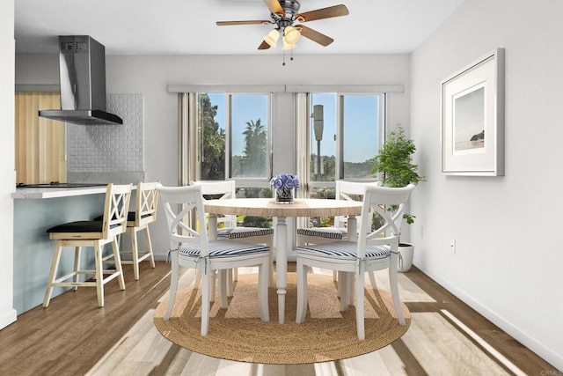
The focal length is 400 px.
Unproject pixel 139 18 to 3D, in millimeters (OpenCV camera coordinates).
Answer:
(-1302, -1556, 3633)

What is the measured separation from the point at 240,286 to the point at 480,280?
6.41 ft

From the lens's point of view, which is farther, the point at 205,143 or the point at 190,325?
the point at 205,143

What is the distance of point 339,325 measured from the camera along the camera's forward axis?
8.50ft

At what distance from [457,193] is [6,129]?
3414mm

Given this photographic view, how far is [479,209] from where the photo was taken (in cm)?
295

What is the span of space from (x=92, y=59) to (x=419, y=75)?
11.6 ft

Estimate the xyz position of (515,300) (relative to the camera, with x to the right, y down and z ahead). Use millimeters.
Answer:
(1452, 697, 2455)

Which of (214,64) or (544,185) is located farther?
(214,64)

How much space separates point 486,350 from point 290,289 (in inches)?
64.9

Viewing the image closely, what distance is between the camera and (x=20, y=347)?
2262mm

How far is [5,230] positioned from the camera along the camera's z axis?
2598mm

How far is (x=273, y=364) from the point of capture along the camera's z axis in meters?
2.06

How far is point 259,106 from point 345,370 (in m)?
3.44

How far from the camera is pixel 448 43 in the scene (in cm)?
357

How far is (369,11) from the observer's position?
3434 millimetres

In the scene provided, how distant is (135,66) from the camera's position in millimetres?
4738

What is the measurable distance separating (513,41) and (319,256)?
1.83m

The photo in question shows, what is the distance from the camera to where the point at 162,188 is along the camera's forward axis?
2457mm

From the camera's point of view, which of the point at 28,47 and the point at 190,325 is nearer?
the point at 190,325

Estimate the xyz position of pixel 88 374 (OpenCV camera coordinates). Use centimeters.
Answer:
(-95, 92, 195)

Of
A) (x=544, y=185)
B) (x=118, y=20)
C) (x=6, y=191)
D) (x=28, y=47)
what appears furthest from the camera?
(x=28, y=47)

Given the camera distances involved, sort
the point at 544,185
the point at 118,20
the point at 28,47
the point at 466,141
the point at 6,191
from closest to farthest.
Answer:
1. the point at 544,185
2. the point at 6,191
3. the point at 466,141
4. the point at 118,20
5. the point at 28,47
